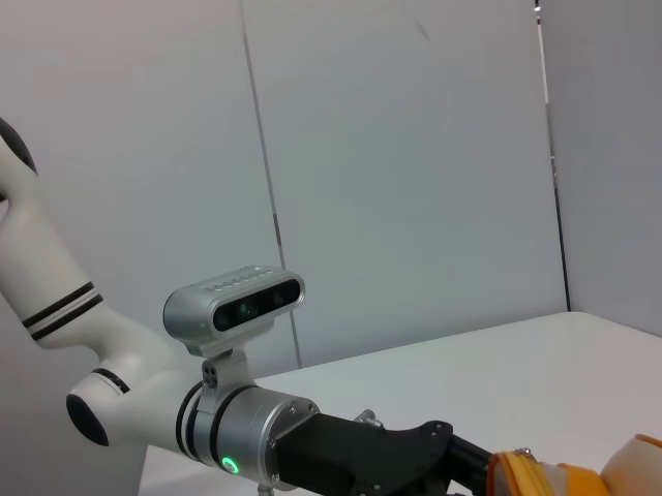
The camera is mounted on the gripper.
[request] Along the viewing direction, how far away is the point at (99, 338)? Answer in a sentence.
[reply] The point at (99, 338) lies at roughly 50.5 centimetres from the camera.
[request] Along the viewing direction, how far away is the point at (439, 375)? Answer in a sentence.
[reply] The point at (439, 375) lies at roughly 77.7 centimetres from the camera.
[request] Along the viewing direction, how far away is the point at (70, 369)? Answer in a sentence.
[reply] The point at (70, 369) lies at roughly 81.3 centimetres from the camera.
